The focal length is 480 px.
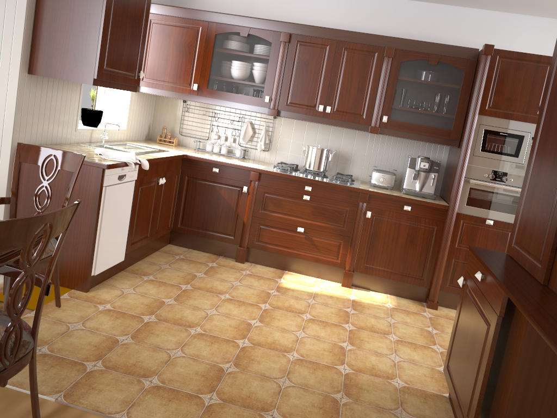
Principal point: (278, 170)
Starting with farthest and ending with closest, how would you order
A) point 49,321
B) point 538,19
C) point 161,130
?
point 161,130 → point 538,19 → point 49,321

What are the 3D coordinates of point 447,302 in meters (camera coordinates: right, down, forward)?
(1.34, 1.05, 3.81)

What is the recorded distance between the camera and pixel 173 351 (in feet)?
8.04

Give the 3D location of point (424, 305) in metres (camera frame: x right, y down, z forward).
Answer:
(1.15, 1.06, 3.78)

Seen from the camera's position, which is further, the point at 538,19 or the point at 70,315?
the point at 538,19

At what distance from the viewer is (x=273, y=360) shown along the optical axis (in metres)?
2.54

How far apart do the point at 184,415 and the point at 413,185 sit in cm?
265

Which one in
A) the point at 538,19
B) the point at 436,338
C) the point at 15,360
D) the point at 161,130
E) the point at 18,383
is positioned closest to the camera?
the point at 15,360

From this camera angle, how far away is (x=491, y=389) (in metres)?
1.90

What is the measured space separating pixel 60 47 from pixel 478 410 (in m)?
2.84

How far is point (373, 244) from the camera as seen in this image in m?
3.85

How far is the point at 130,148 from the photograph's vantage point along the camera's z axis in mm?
4010

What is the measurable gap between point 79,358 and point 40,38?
1.86m

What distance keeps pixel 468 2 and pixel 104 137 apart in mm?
3127

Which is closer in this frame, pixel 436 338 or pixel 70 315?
pixel 70 315

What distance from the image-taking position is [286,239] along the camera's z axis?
3.98 m

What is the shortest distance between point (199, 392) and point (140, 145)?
2396 millimetres

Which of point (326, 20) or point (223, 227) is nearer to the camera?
point (223, 227)

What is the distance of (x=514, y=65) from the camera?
355 centimetres

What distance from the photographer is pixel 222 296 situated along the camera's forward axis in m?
3.26

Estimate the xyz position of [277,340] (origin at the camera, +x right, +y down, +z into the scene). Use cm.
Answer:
(-1, 98, 277)

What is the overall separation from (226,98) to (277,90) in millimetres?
452

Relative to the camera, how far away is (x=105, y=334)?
8.20ft
